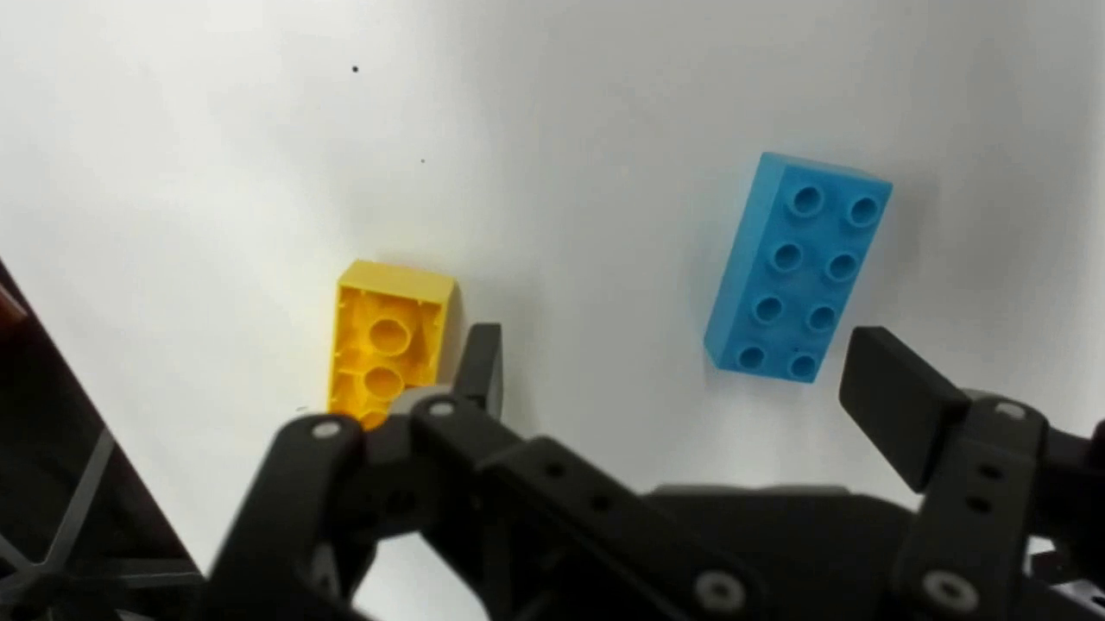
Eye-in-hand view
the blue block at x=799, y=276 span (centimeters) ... 6.1
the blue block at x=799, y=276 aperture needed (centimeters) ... 3.4
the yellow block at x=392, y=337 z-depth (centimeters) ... 19.0
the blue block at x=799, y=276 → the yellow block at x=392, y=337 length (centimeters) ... 11.9
